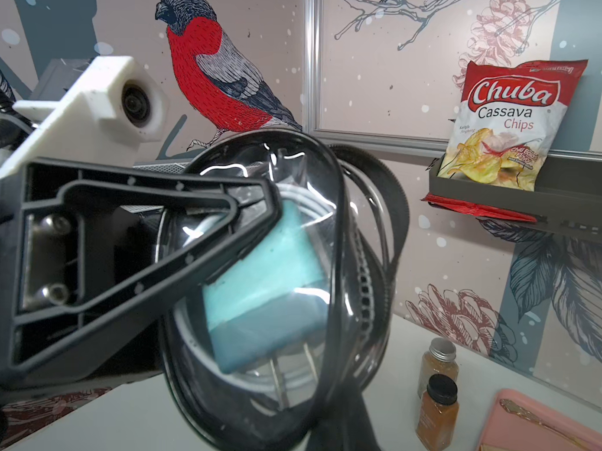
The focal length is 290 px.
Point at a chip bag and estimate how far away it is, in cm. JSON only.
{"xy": [514, 101], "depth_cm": 48.2}
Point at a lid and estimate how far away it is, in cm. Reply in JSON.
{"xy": [442, 389], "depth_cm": 43.5}
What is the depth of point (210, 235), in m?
0.096
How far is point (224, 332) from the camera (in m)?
0.093
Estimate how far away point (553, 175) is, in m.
0.500
